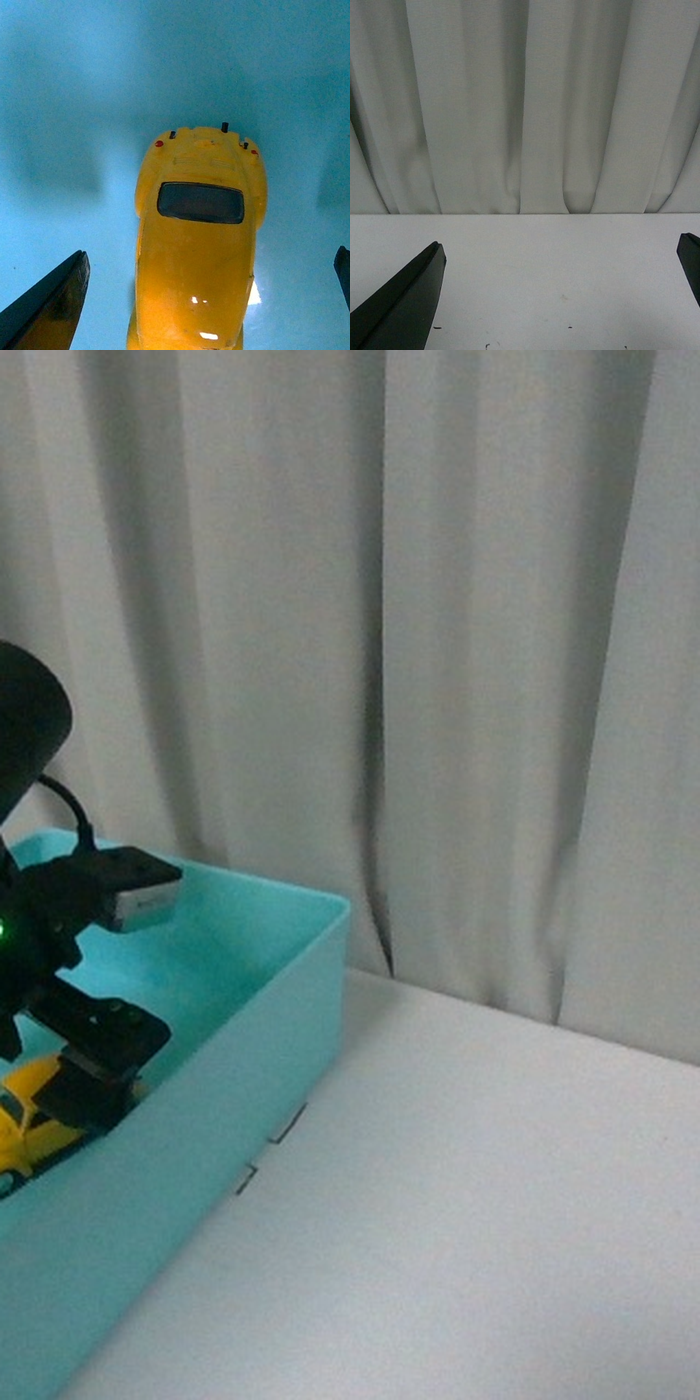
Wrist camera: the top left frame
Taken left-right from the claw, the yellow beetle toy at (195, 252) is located 0.005 m left.
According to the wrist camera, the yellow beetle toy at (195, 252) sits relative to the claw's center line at 0.013 m up.
